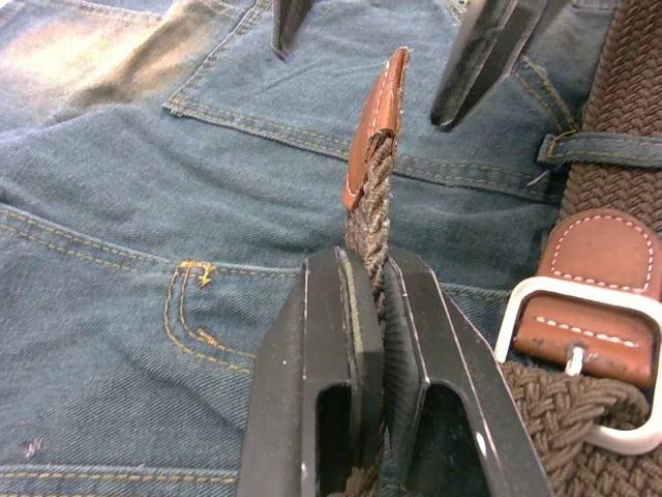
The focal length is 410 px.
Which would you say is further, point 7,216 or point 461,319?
point 7,216

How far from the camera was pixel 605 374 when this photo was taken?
96 millimetres

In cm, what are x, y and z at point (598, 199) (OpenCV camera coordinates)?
(9.1, -1.6, 13.7)

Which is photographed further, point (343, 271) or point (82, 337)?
point (82, 337)

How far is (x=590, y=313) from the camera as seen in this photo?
0.354 feet

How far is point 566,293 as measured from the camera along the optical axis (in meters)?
0.111

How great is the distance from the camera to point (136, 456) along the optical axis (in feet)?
0.416

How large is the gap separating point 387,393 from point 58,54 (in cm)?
34.4

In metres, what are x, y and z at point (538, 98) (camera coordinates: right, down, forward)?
(0.094, -0.068, 0.184)

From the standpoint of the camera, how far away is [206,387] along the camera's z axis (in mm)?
133

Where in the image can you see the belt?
[375, 175]

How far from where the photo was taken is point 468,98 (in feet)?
0.360

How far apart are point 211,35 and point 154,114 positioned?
7.9 centimetres

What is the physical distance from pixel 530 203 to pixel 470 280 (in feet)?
0.147

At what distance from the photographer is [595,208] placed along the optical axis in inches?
5.12

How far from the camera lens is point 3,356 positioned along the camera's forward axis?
152 millimetres

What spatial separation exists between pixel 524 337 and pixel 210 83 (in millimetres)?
214

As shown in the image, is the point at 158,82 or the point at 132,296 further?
the point at 158,82
